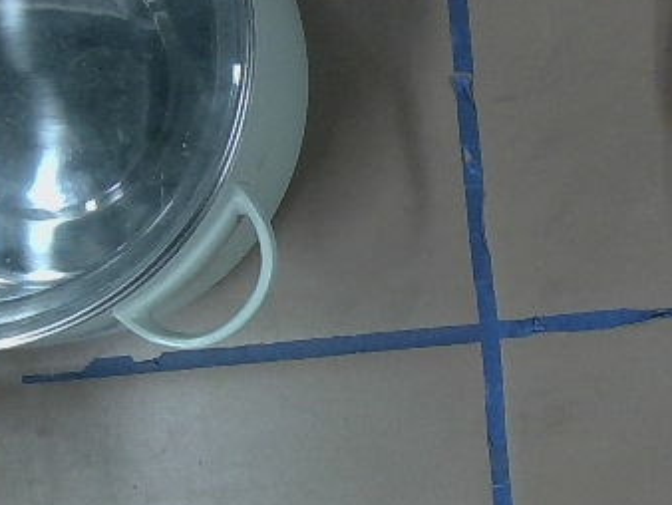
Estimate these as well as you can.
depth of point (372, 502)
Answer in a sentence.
The range from the camera to point (372, 502) is 49 cm.
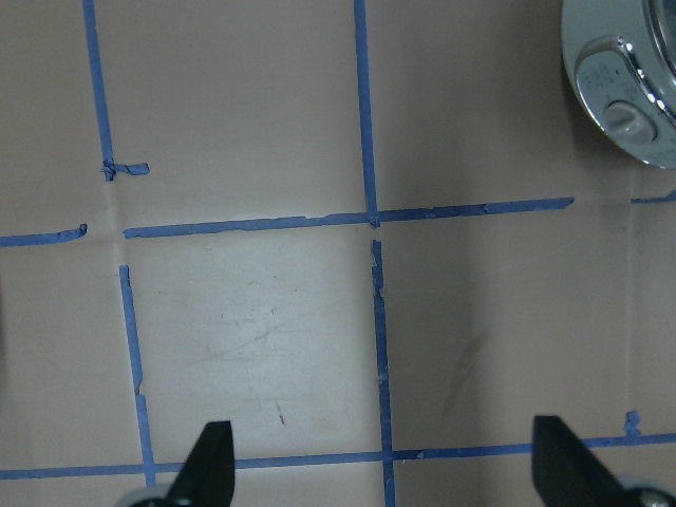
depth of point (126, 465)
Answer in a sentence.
The range from the camera to point (126, 465) is 49 cm.
